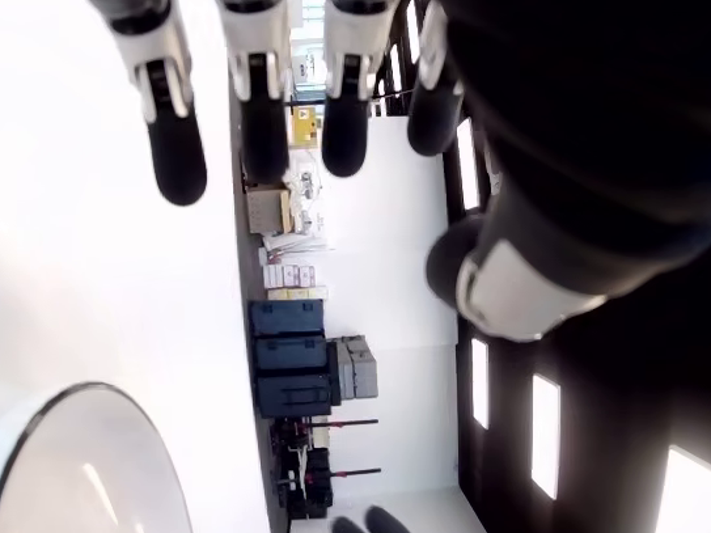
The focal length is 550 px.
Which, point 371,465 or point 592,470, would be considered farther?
point 371,465

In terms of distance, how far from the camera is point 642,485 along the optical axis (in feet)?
7.686

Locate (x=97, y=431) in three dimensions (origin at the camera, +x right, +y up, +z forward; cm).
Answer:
(-8.3, -5.2, 15.4)

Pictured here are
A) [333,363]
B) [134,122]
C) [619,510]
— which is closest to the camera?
[134,122]

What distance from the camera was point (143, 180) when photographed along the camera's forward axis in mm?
308

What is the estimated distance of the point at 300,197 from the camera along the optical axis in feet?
14.377

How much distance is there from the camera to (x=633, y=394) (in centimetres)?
254.2

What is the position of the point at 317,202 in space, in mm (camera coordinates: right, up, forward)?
(-306, 518, 4424)

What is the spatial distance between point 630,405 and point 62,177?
294.0cm

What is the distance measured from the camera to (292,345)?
3795 millimetres

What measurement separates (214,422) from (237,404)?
12.2 centimetres

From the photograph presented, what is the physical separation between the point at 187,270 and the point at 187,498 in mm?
171

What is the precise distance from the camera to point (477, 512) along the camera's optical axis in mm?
4195

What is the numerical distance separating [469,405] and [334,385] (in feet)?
4.169

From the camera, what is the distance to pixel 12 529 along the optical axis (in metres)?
0.118

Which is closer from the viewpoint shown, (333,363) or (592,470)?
(592,470)

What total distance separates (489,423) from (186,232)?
4.092 m

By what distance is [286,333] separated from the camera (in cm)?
381.0

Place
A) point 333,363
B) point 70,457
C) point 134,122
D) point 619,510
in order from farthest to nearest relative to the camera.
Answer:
1. point 333,363
2. point 619,510
3. point 134,122
4. point 70,457

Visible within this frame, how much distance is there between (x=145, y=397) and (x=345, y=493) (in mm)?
4700

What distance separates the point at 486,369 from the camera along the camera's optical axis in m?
4.253

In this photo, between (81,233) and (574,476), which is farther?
(574,476)

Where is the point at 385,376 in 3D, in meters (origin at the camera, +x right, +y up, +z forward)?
(0.253, -0.918, 4.540)
